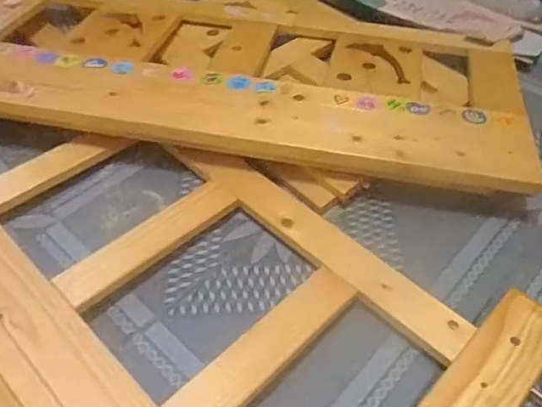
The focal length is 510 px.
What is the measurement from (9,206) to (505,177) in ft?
2.206

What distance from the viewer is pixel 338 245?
2.219 feet

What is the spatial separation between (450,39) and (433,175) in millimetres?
407

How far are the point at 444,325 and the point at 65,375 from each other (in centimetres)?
41.9

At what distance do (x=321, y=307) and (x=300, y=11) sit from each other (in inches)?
25.74

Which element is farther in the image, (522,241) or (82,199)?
(82,199)

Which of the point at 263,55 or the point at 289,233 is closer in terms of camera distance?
the point at 289,233

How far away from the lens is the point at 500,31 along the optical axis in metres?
0.951

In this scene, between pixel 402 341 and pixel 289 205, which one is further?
pixel 289 205

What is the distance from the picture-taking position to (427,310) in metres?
0.613

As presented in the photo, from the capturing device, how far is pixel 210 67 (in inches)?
33.87

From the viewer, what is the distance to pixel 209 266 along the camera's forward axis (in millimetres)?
703

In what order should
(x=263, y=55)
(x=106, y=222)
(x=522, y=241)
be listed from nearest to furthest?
(x=522, y=241) < (x=106, y=222) < (x=263, y=55)

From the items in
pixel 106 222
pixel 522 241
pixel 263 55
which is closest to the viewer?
pixel 522 241

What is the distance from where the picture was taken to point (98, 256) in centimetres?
69.1

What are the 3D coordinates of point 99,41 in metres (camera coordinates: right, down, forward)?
(-0.293, -0.280, 0.899)

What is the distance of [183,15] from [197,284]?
569 millimetres

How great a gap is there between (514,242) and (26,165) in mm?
710

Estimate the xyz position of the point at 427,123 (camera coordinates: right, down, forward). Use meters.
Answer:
(0.232, -0.118, 0.735)

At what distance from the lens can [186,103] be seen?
30.73 inches

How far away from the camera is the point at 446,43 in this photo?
0.942 metres

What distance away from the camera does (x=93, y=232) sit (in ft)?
2.456

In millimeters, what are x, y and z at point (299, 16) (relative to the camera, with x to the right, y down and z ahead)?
(58, -372, 1005)
